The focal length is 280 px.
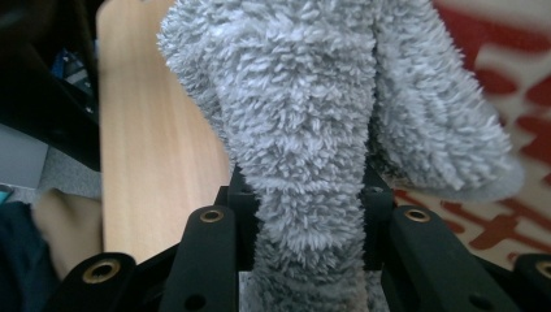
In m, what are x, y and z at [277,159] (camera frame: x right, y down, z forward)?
(0.001, 0.001, 0.072)

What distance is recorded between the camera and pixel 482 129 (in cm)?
7.1

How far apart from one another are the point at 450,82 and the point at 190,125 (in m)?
0.21

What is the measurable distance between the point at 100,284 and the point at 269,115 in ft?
0.16

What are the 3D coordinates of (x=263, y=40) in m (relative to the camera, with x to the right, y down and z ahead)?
(-0.003, -0.027, 0.067)

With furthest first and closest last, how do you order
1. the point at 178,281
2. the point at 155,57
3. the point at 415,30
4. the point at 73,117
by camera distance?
the point at 73,117
the point at 155,57
the point at 415,30
the point at 178,281

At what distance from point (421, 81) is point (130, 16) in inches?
13.69

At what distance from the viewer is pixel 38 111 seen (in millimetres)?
289

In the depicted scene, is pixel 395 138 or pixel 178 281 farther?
pixel 395 138

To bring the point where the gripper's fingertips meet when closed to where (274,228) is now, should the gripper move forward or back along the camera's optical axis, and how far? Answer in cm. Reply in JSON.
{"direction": "back", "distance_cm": 3.8}

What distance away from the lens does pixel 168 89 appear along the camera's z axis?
0.26 m

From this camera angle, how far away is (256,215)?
0.08 m

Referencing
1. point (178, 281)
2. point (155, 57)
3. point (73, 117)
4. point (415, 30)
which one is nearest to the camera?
point (178, 281)

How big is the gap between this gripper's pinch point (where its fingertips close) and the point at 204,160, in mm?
130

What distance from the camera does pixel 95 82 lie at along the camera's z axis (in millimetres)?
300

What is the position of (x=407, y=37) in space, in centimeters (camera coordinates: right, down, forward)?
(3.4, -3.1, 7.3)

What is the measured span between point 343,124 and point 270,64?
0.92 inches

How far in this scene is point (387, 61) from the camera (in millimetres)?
75

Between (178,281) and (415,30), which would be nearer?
(178,281)

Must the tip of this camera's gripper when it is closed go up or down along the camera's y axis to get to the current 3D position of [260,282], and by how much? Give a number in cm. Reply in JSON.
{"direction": "down", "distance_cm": 2.9}

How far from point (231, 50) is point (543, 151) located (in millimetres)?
95

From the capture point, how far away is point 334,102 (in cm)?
7.0

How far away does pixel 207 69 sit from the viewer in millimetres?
76

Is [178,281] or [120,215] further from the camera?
[120,215]

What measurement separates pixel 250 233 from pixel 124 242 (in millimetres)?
189

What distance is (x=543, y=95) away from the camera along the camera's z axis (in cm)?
7.3

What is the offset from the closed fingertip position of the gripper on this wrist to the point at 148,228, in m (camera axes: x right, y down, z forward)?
(-0.107, 0.050, 0.107)
